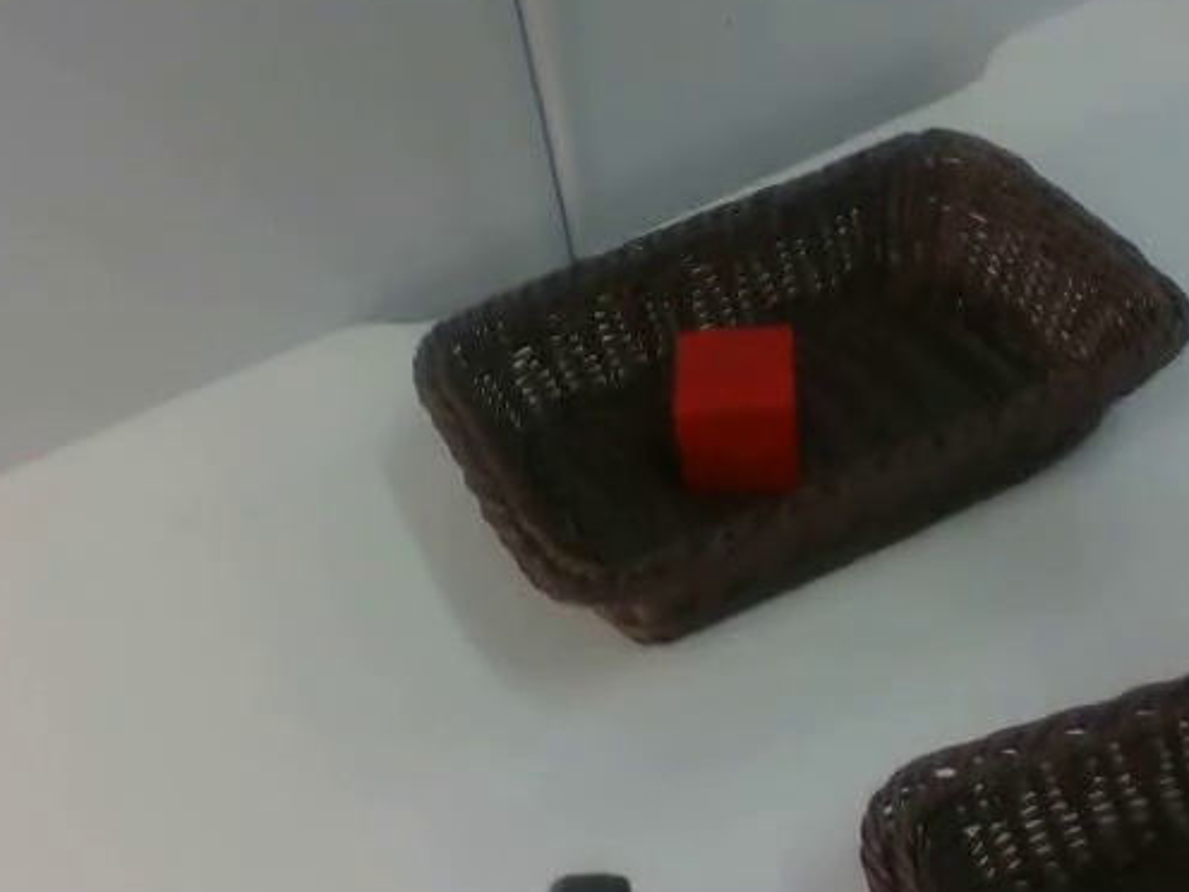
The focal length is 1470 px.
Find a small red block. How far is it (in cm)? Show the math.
Position in the image: (734, 387)
Endpoints: (731, 329), (739, 489)
Size in the image = sqrt((739 - 731)**2 + (489 - 329)**2) = 160 px
Actual size ~ 6.7 cm
Depth = focal length * actual size / size in the image = 1470 * 6.7 / 160 = 61.6 cm
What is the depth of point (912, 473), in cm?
56.2
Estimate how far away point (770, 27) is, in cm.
79.2
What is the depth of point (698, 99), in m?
0.798
